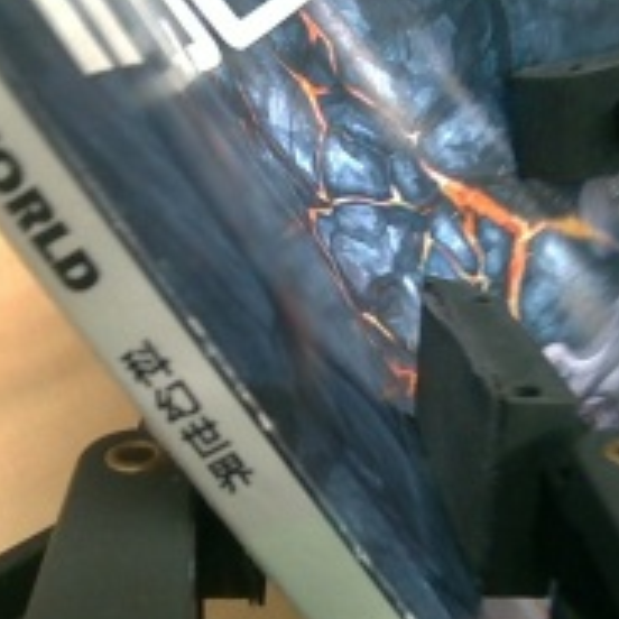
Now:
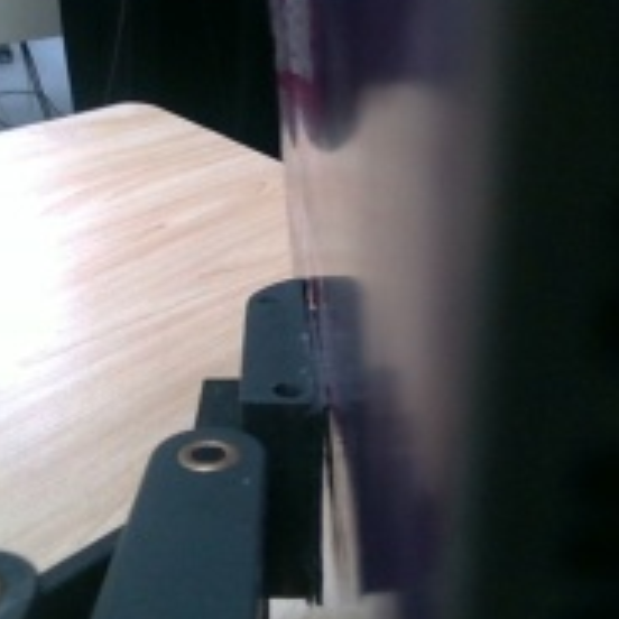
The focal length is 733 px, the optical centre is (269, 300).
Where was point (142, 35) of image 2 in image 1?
out of view
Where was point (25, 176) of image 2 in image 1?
out of view
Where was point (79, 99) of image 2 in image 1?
out of view
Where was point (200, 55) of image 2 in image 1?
out of view
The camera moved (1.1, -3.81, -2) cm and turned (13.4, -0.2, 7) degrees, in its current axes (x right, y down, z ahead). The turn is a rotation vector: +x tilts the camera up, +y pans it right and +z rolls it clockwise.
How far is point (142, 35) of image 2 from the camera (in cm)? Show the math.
In image 1: out of view, so can't triangulate
Depth by eye ≈ 134.8 cm
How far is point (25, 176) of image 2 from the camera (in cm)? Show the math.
In image 1: out of view, so can't triangulate
Depth by eye ≈ 48.7 cm
